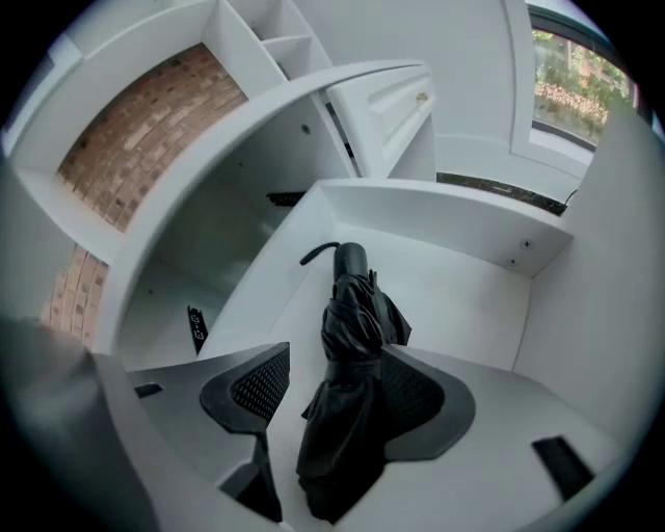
[request] Locate the open drawer with one point. If something is missing from the image, reply can't see it.
[reply] (447,218)
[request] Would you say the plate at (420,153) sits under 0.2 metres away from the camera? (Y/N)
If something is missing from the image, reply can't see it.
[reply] can't see it
[request] How far would I have to move to get from pixel (282,248) to pixel (405,197) in a straight line (metres)? A rough figure will do.
[reply] About 0.17 metres
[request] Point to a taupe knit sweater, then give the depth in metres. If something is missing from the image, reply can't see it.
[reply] can't see it
